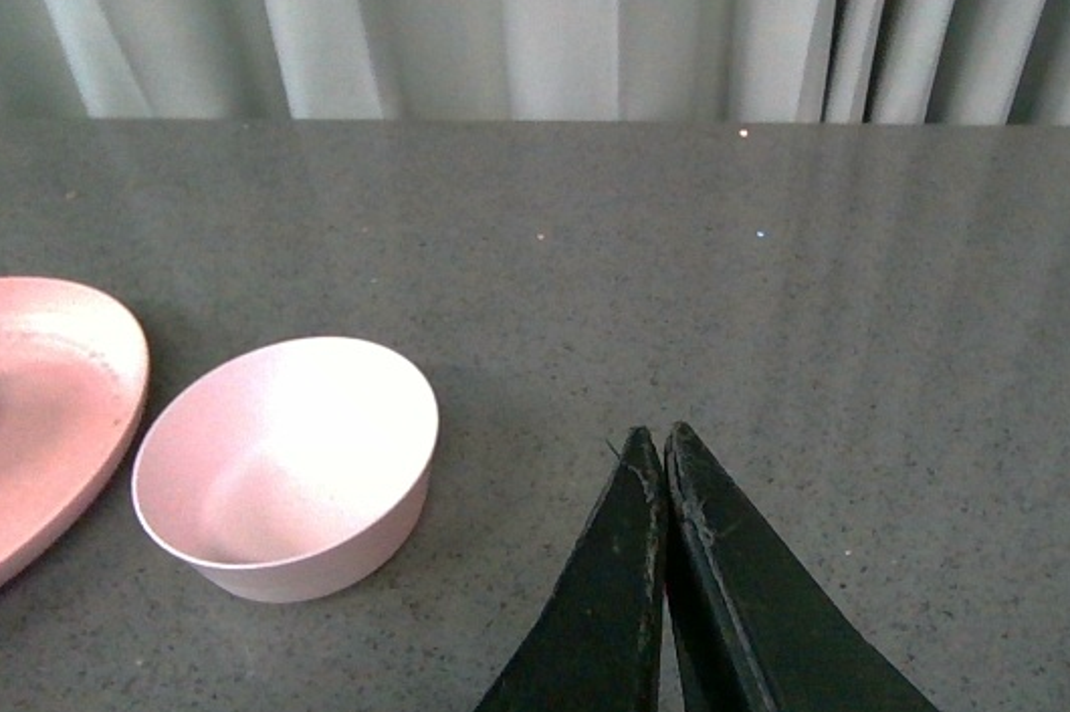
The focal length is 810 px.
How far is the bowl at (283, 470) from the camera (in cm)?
34.1
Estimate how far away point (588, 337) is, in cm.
44.4
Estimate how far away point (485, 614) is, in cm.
31.1
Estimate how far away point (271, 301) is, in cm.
47.3
